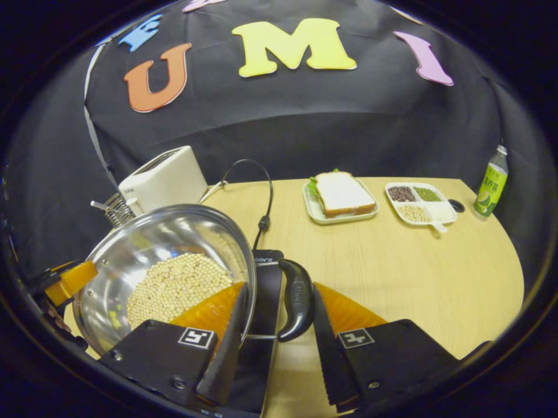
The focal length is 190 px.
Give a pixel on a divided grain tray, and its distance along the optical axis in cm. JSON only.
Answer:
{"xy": [417, 204], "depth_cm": 33.1}

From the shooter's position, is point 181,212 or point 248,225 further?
point 248,225

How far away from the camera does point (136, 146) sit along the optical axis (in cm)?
51.9

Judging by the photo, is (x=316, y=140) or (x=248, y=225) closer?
(x=248, y=225)

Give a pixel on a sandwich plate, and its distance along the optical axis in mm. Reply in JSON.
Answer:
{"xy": [342, 197], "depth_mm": 361}

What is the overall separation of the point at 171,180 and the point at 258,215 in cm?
21.5

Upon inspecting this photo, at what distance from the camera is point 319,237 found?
326 millimetres

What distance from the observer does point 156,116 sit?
0.476m

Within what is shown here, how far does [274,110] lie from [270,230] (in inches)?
16.10

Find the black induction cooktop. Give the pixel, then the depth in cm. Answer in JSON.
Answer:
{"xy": [266, 290], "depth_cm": 19.4}

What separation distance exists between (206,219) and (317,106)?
0.488 meters

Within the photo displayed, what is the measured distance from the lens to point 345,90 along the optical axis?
42.6cm

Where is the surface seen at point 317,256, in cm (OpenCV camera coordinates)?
(6.3, 8.7, 29.1)

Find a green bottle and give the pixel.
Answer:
(490, 183)

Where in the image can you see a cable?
(264,223)

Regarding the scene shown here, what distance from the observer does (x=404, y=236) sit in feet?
0.942

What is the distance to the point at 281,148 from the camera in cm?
56.9

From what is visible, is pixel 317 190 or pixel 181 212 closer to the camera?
pixel 181 212

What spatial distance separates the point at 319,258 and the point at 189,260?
0.652ft

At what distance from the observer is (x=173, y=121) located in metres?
0.499

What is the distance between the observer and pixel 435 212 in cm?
29.9

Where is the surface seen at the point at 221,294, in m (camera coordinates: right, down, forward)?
(-0.041, 0.069, 0.116)
